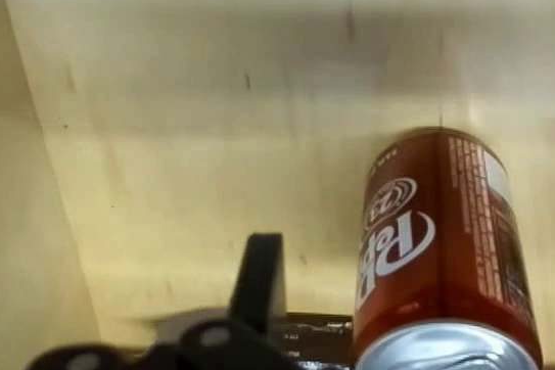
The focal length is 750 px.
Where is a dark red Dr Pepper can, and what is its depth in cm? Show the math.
Location: (440, 256)
Opposite edges: (355, 291), (523, 266)
Span in the image = √((523 − 355)² + (291 − 266)²) = 170 px
Actual span ≈ 5.3 cm
Distance = focal length × actual span / span in the image = 750 × 5.3 / 170 = 23.4 cm
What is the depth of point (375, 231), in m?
0.252
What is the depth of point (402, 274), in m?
0.223
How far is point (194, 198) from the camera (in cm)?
31.6
